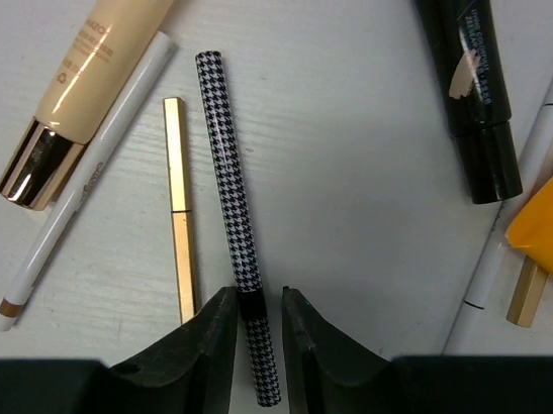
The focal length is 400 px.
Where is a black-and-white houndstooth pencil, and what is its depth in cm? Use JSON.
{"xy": [237, 222], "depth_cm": 14.0}
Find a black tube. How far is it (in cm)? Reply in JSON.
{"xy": [474, 91], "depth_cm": 12.1}
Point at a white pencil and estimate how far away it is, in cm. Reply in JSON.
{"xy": [90, 172], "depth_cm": 14.2}
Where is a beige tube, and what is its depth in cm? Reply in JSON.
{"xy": [90, 81], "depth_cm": 12.7}
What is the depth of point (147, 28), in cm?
12.8
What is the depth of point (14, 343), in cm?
15.7
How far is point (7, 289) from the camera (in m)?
0.154
